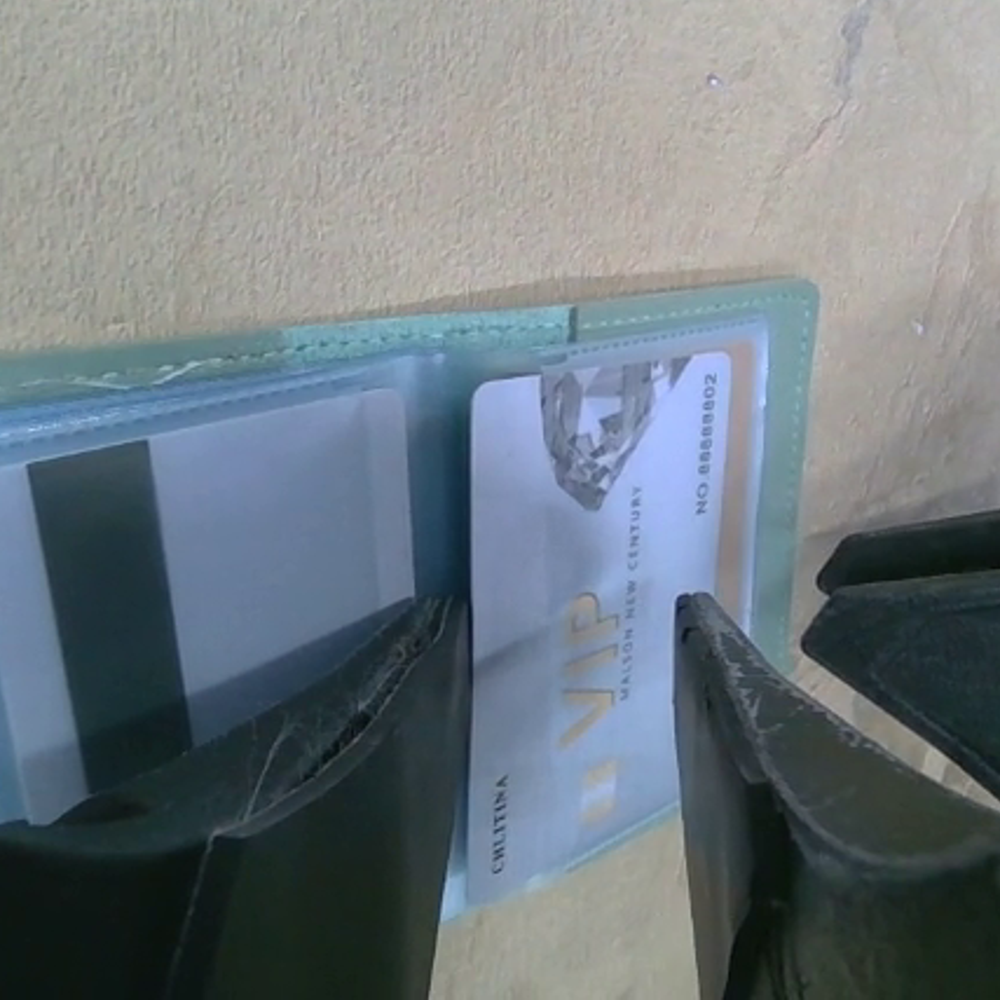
If the photo is flipped horizontally, on which side of the white VIP card at pixel (610, 488) would the striped card at pixel (106, 579) appear: left or right?
(A) left (B) right
B
If this photo were mirrored horizontally, which would appear on the right, the white VIP card at pixel (610, 488) or the striped card at pixel (106, 579)?
(A) the white VIP card (B) the striped card
B
